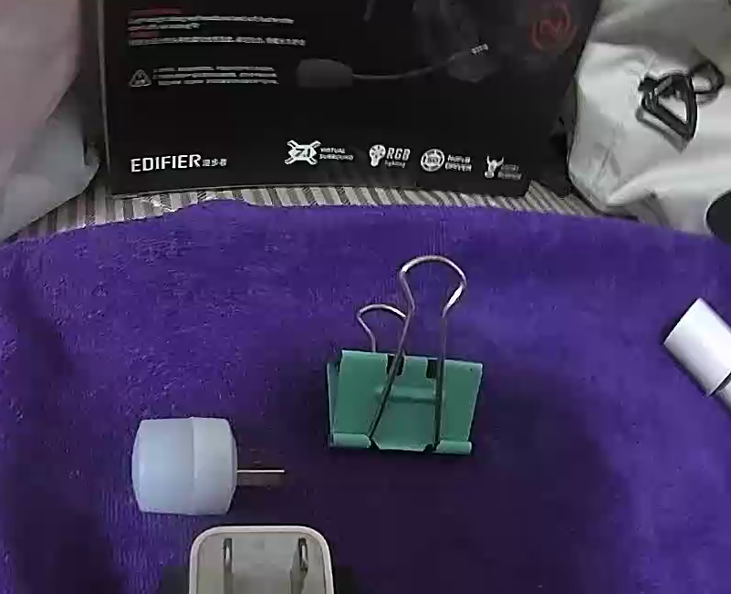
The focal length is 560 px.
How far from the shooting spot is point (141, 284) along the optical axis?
0.481ft

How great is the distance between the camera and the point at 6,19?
0.128m

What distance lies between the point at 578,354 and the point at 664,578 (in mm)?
88

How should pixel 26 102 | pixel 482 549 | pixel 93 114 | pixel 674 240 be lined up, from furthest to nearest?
pixel 674 240, pixel 93 114, pixel 26 102, pixel 482 549

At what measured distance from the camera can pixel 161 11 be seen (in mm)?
173

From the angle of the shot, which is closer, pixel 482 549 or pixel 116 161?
pixel 482 549

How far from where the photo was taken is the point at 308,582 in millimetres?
92

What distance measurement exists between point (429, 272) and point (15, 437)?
0.137 metres

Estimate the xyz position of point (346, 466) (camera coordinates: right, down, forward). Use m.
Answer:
(-0.005, 0.045, 0.144)

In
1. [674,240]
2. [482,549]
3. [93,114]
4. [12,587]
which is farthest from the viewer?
[674,240]

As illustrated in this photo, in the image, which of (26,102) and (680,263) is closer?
(26,102)

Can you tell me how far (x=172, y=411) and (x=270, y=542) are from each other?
58 mm

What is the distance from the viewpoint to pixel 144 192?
0.220 metres

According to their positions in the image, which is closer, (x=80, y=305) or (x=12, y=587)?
(x=12, y=587)

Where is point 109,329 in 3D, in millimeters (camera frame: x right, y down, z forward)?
(-68, 7, 140)

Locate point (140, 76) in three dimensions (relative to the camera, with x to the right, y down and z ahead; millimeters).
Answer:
(-77, -87, 187)

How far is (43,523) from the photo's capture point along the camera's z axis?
0.307ft

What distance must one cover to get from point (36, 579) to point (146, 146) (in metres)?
0.172

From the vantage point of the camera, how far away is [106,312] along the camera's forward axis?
0.140 m

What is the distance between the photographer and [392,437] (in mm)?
149

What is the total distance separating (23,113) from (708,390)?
0.932 ft

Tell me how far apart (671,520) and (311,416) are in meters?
0.129

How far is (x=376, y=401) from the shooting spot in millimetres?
147
